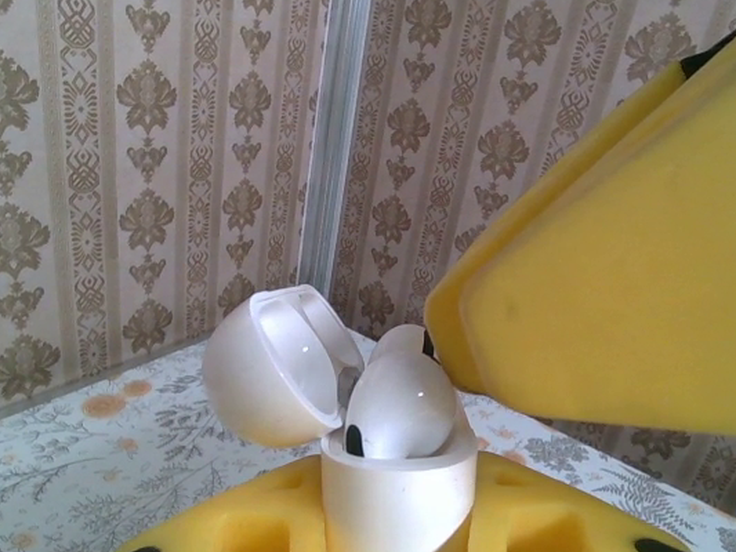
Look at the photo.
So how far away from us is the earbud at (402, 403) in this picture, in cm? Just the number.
7.2
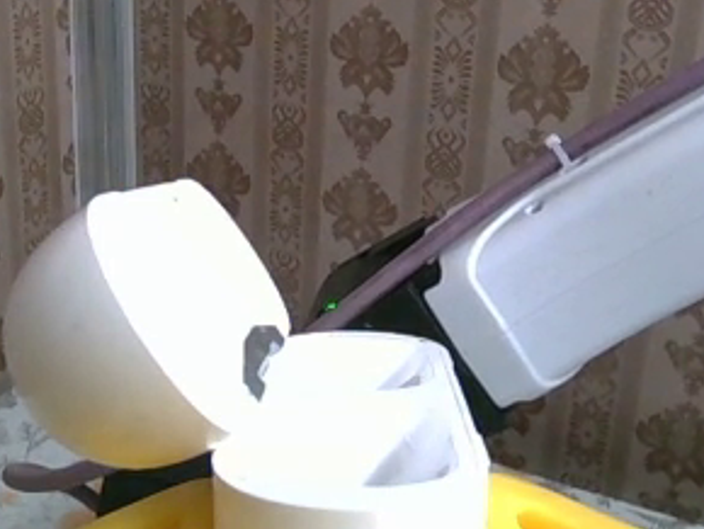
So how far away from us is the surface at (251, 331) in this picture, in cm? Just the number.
8.6
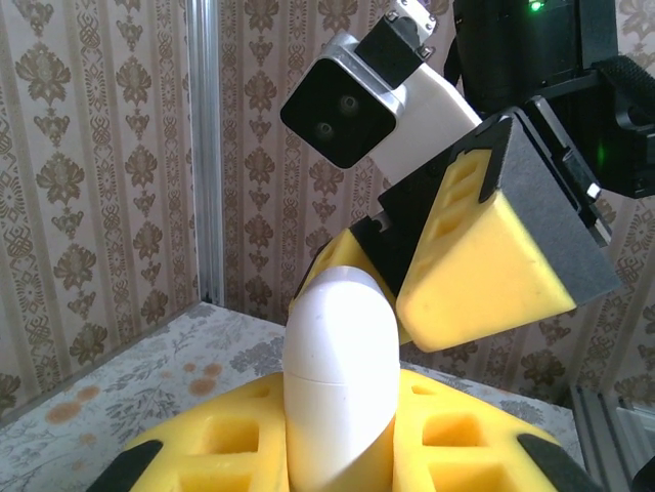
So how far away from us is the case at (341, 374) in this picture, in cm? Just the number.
6.3
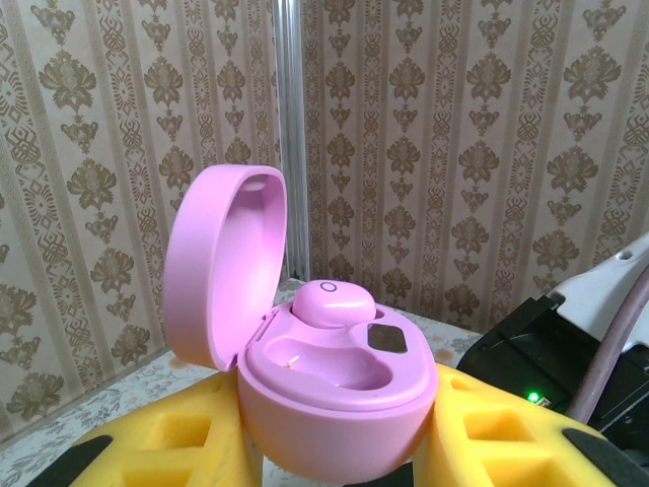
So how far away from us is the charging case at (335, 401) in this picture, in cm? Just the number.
6.1
